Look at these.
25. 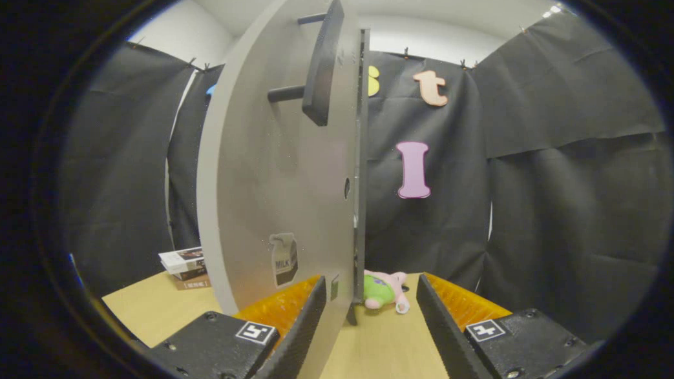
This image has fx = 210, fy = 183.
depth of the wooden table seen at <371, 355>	0.36 meters
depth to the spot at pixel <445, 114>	1.00 meters
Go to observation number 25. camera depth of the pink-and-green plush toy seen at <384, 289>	0.63 meters
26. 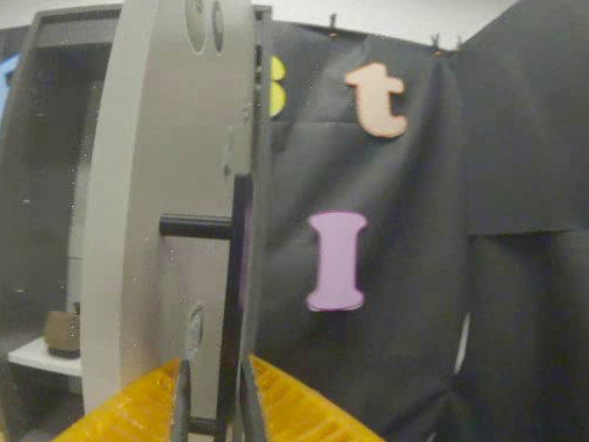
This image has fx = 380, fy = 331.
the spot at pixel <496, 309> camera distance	1.02 meters
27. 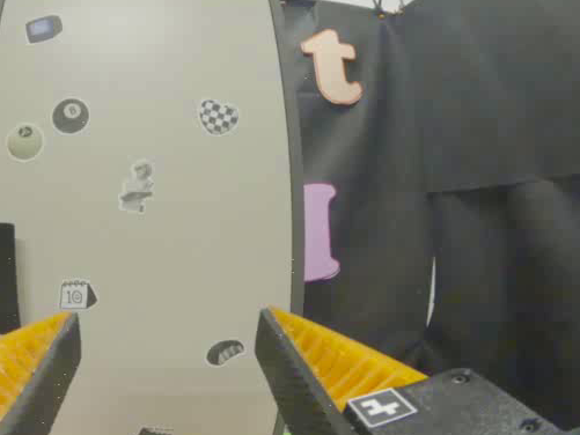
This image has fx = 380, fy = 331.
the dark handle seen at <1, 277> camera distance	0.31 meters
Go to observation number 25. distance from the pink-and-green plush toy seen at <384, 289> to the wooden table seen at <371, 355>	0.29 meters
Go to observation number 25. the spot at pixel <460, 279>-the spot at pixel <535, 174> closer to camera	the spot at pixel <535, 174>
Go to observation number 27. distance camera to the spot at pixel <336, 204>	1.15 meters
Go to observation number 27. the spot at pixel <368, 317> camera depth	1.20 meters
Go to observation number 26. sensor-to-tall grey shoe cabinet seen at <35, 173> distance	0.51 meters
